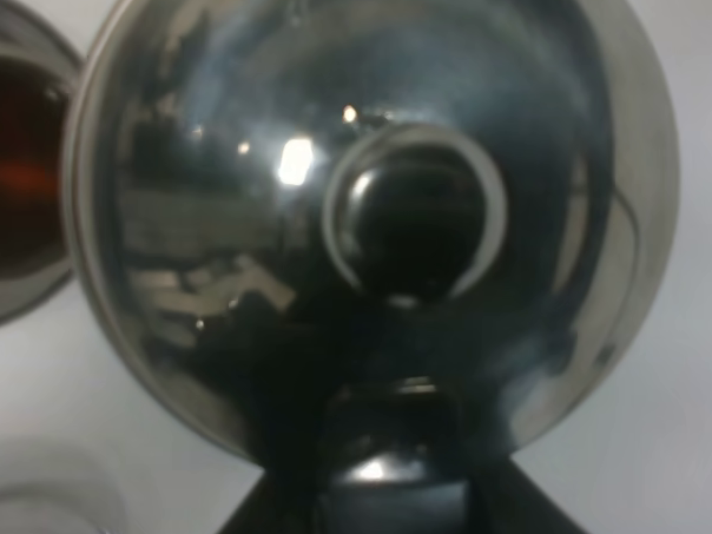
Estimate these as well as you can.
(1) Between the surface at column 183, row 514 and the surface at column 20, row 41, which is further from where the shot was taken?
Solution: The surface at column 183, row 514 sits farther back.
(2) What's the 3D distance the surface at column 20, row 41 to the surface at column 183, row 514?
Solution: Around 17.8 cm.
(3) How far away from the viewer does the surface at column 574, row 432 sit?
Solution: 32.4 cm, roughly.
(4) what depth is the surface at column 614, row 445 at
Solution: The depth is 33.3 cm.
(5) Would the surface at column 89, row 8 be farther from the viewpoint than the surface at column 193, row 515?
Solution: no
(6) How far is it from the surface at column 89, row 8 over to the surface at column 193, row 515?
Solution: About 18.7 cm, straight-line.
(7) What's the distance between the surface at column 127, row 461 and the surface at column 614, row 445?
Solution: About 21.4 cm.
